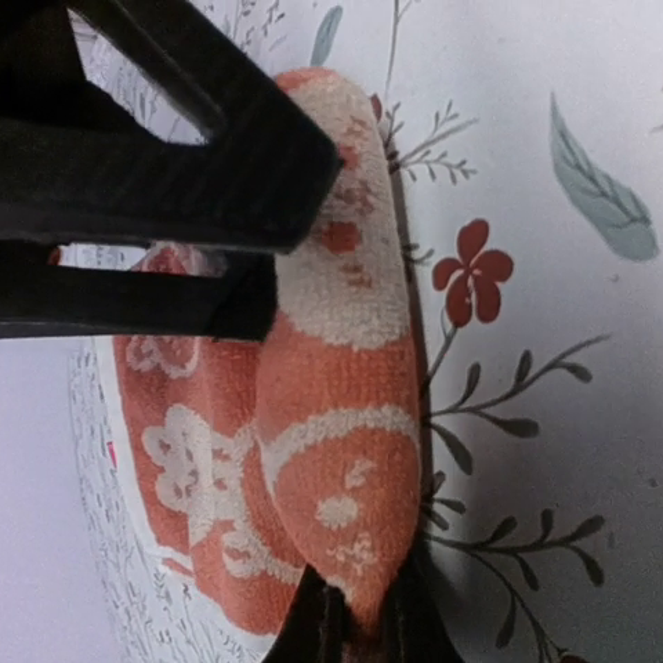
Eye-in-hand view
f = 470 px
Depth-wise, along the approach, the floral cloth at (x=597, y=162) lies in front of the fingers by 0.7 centimetres.
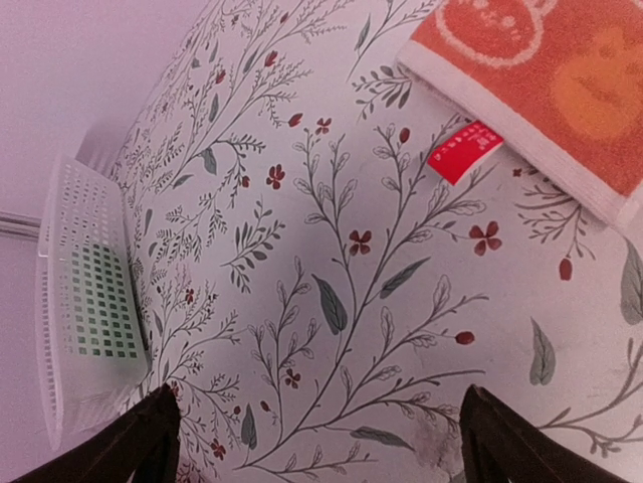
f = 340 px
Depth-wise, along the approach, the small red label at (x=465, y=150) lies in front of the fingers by 5.9 centimetres.
